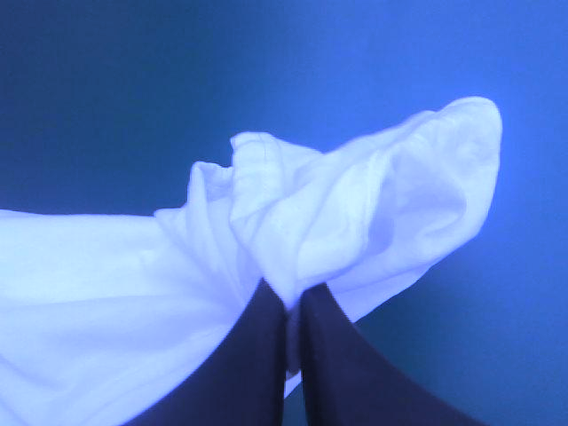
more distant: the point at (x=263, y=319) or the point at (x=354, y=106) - the point at (x=354, y=106)
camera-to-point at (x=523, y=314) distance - 19.7 centimetres
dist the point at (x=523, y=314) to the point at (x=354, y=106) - 12.4 centimetres
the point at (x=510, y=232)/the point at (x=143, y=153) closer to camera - the point at (x=510, y=232)
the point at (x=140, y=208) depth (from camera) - 23.8 centimetres
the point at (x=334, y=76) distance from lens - 22.9 centimetres
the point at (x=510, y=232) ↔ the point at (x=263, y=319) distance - 15.5 centimetres
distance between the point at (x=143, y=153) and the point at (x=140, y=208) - 3.1 centimetres
